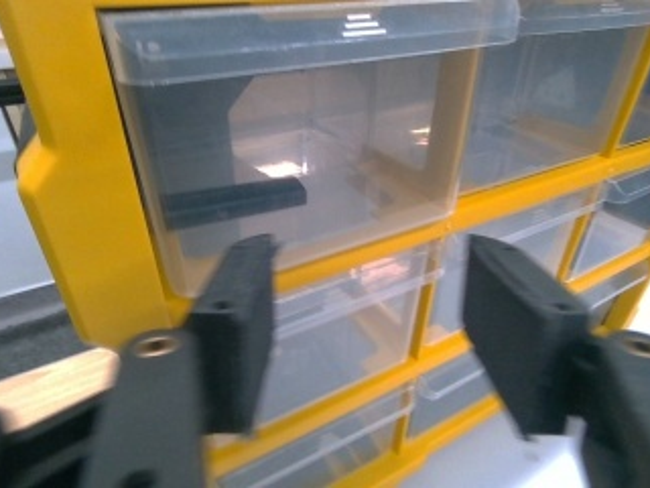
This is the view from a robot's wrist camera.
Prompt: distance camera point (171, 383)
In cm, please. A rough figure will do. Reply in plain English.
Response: Seen from the camera, point (171, 383) lies at a depth of 6 cm.

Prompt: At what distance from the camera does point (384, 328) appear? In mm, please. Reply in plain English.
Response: Point (384, 328) has a depth from the camera of 216 mm.

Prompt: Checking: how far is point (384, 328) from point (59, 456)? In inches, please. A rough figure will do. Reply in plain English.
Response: As the crow flies, point (384, 328) to point (59, 456) is 7 in.

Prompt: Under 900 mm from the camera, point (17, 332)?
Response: no

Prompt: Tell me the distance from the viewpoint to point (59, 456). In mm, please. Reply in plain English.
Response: Point (59, 456) appears at a camera distance of 63 mm.

